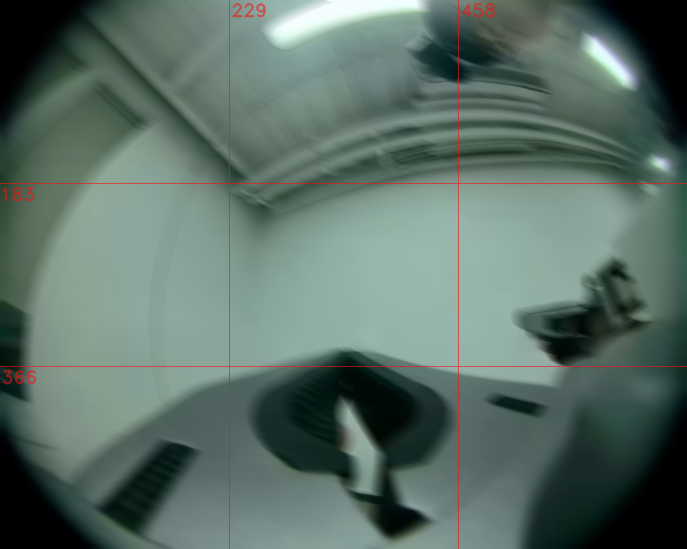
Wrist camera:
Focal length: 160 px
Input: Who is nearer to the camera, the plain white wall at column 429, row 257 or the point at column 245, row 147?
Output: Measured from the camera, the closer of the plain white wall at column 429, row 257 and the point at column 245, row 147 is the plain white wall at column 429, row 257.
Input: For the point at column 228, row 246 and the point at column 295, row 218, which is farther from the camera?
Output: Between the point at column 228, row 246 and the point at column 295, row 218, the more distant from the lens is the point at column 295, row 218.
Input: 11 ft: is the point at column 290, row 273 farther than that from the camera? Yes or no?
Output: No.
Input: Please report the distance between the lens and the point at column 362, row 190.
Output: The point at column 362, row 190 appears at a camera distance of 5.1 ft.
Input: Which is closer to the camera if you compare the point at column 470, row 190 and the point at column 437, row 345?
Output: In the depth comparison of the point at column 470, row 190 and the point at column 437, row 345, the closer one is the point at column 437, row 345.
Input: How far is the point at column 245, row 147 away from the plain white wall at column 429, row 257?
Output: The actual distance between the point at column 245, row 147 and the plain white wall at column 429, row 257 is close to 7.3 ft.
